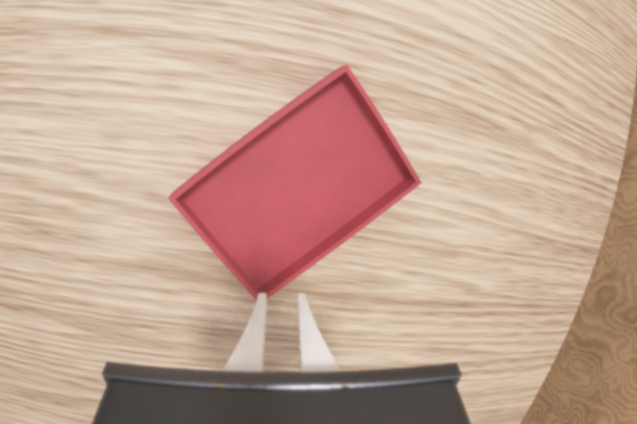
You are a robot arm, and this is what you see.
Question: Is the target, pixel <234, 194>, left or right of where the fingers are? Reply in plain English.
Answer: Horizontally, pixel <234, 194> is offset from the gripper to the left.

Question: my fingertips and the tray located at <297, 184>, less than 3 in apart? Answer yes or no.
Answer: No

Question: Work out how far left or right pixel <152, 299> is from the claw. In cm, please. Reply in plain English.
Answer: The sideways correction needed to align the end effector with pixel <152, 299> is 10.8 cm to the left.

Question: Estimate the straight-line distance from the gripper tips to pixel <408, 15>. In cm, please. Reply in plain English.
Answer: Right now, pixel <408, 15> is 25.1 cm from the gripper tips.

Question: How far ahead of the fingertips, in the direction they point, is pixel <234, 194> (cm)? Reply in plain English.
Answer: Only counting the approach direction, pixel <234, 194> is forward of the fingertip plane by 14.9 cm.

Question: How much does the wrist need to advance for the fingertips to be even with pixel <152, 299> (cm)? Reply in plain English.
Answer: Only counting the approach direction, pixel <152, 299> is forward of the fingertip plane by 12.4 cm.

